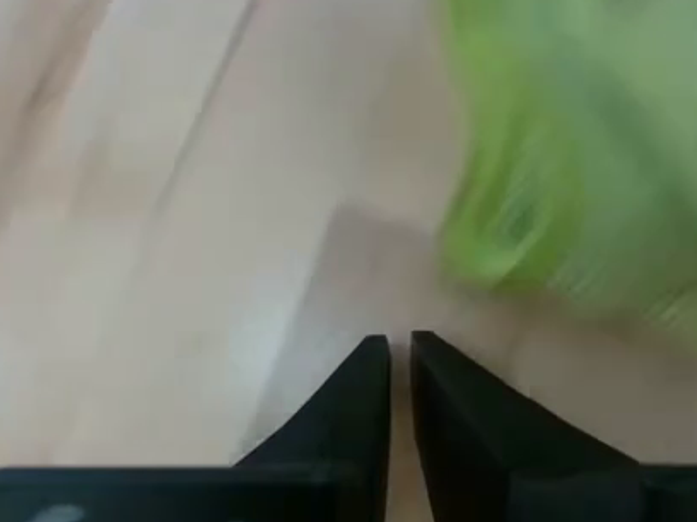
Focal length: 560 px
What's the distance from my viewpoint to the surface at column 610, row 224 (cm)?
9.6

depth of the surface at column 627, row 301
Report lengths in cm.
9.5

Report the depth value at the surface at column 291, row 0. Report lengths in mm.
135

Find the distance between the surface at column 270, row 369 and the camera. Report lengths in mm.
115

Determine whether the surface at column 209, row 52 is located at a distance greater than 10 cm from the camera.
yes

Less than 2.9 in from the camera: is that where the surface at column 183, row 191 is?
no

